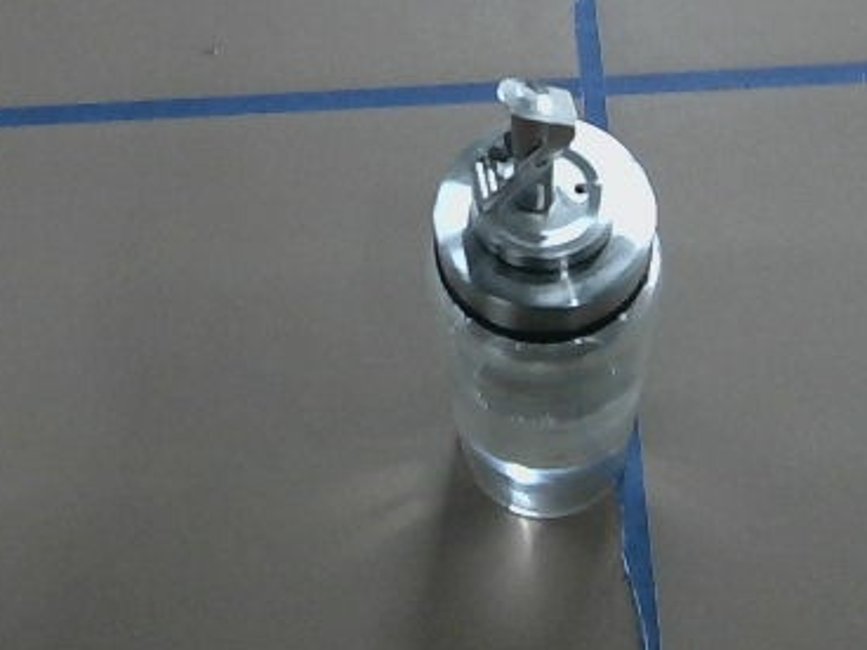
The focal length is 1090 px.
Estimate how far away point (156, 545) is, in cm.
36.7
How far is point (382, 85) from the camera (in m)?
0.463
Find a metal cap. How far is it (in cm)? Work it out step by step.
Pixel: (545, 215)
Edges: (455, 164), (644, 279)
Apparent size = sqrt((644 - 455)^2 + (279 - 164)^2) = 221 px
Actual size ≈ 4.8 cm
Distance from the camera = focal length * actual size / apparent size = 1090 * 4.8 / 221 = 23.7 cm
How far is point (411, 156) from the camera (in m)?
0.444
